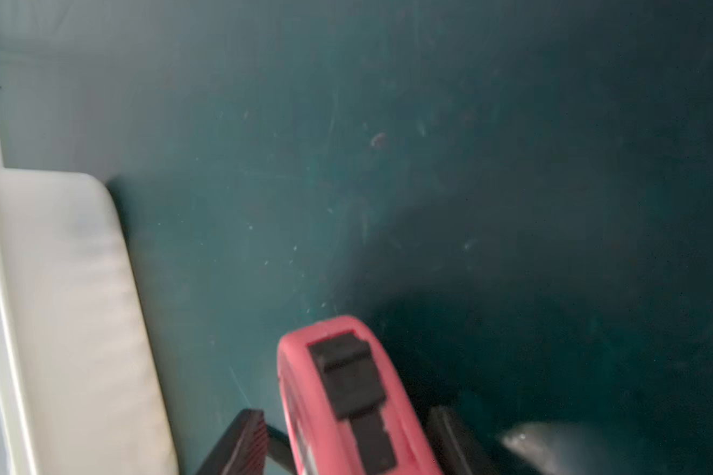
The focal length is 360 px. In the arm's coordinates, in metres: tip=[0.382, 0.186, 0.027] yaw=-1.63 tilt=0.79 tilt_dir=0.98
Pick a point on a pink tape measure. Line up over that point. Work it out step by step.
Pink tape measure: pixel (361, 438)
Spot straight below the gripper: (393, 406)
Gap right in the image ≈ 0.016 m (measured in the arm's xy plane; from this camera angle, the point appears left of the landing spot)
Gap up in the image ≈ 0.017 m (measured in the arm's xy plane; from this camera angle, the point appears below the landing spot)
Image right, in the arm's axes = (cos(yaw), sin(yaw)) = (cos(-1.63), sin(-1.63)) = (-0.059, -0.998)
Image up, in the arm's axes = (-sin(yaw), cos(yaw)) = (0.998, -0.059)
Move = gap right × image right + gap up × image up = 0.016 × (-0.059, -0.998) + 0.017 × (0.998, -0.059) = (0.016, -0.017) m
New position = tip + move = (0.382, 0.186) + (0.016, -0.017) = (0.398, 0.169) m
Length of the move = √(0.016² + (-0.017)²) = 0.023 m
Lined up to begin with (within 0.02 m)? 0.023 ≥ 0.02, so no
